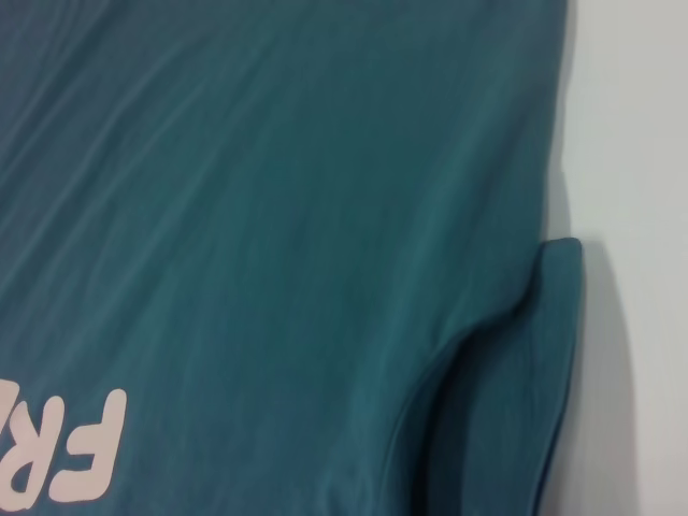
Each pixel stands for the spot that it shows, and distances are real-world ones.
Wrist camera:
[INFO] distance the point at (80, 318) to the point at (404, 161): 18 centimeters
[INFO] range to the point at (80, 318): 32 centimeters
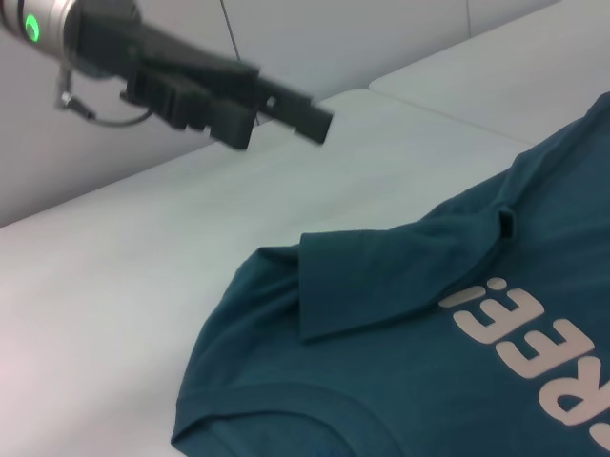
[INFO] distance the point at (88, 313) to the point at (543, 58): 67 centimeters
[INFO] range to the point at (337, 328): 43 centimeters
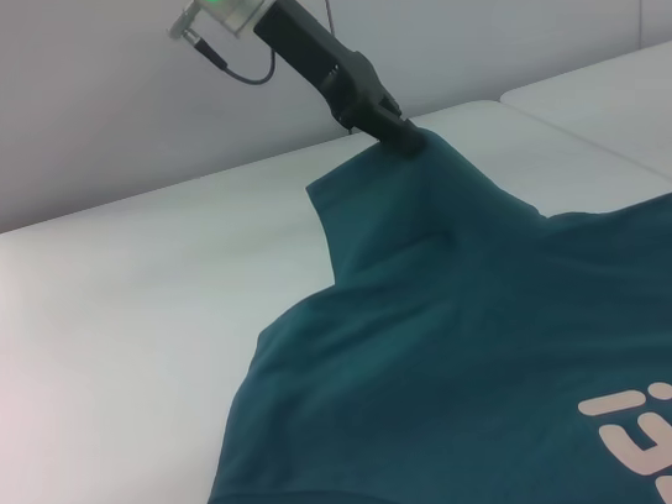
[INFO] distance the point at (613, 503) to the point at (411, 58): 62 centimeters
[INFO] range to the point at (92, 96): 78 centimeters
